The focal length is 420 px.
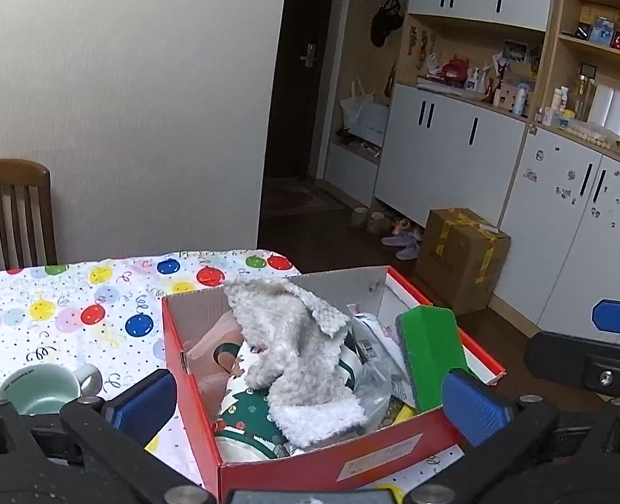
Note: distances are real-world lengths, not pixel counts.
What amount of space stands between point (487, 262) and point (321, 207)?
1356mm

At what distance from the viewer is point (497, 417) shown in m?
0.09

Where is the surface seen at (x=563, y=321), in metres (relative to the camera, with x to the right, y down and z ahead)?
(1.140, 0.302, 1.626)

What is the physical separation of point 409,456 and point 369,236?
7.480ft

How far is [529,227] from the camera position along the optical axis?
1745mm

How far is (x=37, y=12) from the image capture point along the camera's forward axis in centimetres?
81.9

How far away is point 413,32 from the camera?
2274 millimetres

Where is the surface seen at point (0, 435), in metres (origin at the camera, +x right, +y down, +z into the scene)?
(-0.071, 0.041, 0.070)

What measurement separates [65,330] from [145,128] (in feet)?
2.80

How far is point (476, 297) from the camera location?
6.234 ft

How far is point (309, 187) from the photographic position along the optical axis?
318.6 cm

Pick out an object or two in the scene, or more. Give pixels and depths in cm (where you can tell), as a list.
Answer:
- grey-white fluffy cloth (298, 348)
- balloon-print tablecloth (6, 325): 44.3 cm
- green sponge (430, 353): 34.3 cm
- clear plastic bag (373, 376)
- cardboard carton (463, 258): 177.7 cm
- pale green mug (45, 387): 32.4 cm

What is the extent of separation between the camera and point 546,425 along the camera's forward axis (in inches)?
2.93

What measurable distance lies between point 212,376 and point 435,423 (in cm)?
19.5

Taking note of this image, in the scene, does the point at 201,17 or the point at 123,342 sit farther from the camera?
the point at 201,17

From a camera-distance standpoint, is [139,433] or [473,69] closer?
[139,433]

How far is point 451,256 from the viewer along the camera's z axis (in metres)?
1.84
